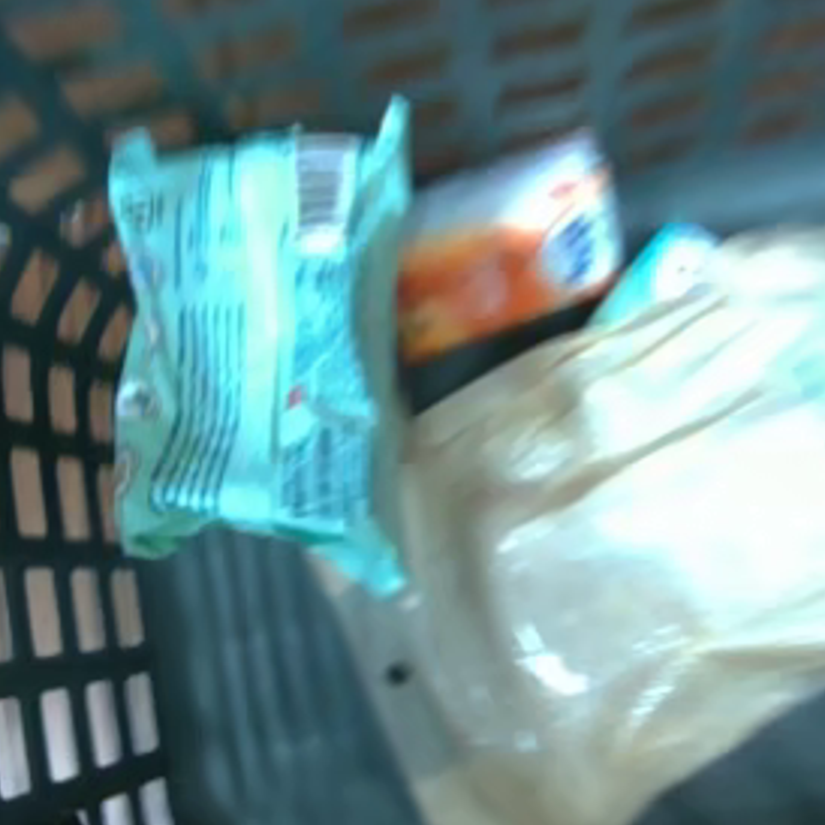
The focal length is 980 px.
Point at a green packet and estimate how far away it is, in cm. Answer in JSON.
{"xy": [254, 404], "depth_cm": 22.9}
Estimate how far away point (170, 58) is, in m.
0.240
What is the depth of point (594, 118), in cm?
28.8
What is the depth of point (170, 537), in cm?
23.1
